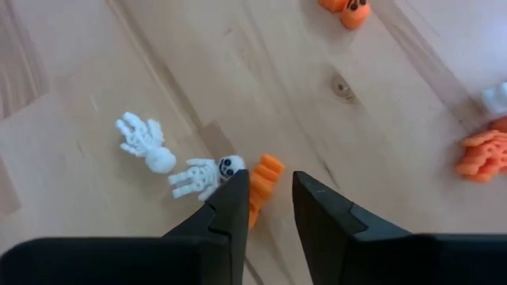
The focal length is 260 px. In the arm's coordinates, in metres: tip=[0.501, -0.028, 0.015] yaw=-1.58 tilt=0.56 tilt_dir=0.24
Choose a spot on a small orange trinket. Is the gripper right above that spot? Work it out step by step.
Small orange trinket: pixel (264, 181)
Where the gripper would land: (276, 184)
Gap right in the image ≈ -0.005 m
Gap up in the image ≈ 0.001 m
Image right, in the arm's axes = (cos(yaw), sin(yaw)) = (cos(-1.58), sin(-1.58)) = (-0.009, -1.000)
Image up, in the arm's axes = (-sin(yaw), cos(yaw)) = (1.000, -0.009)
Move = gap right × image right + gap up × image up = -0.005 × (-0.009, -1.000) + 0.001 × (1.000, -0.009) = (0.001, 0.005) m
Goal = tip + move = (0.501, -0.028) + (0.001, 0.005) = (0.502, -0.023) m
Length of the move = √(0.001² + 0.005²) = 0.005 m
Lined up (within 0.02 m)? 0.005 < 0.02, so yes
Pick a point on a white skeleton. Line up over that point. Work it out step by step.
White skeleton: pixel (203, 176)
Where the gripper would land: (276, 184)
Gap right in the image ≈ -0.032 m
Gap up in the image ≈ 0.004 m
Image right, in the arm's axes = (cos(yaw), sin(yaw)) = (cos(-1.58), sin(-1.58)) = (-0.009, -1.000)
Image up, in the arm's axes = (-sin(yaw), cos(yaw)) = (1.000, -0.009)
Move = gap right × image right + gap up × image up = -0.032 × (-0.009, -1.000) + 0.004 × (1.000, -0.009) = (0.004, 0.032) m
Goal = tip + move = (0.501, -0.028) + (0.004, 0.032) = (0.505, 0.004) m
Length of the move = √(0.004² + 0.032²) = 0.032 m
Lined up already (within 0.02 m)? 0.032 ≥ 0.02, so no
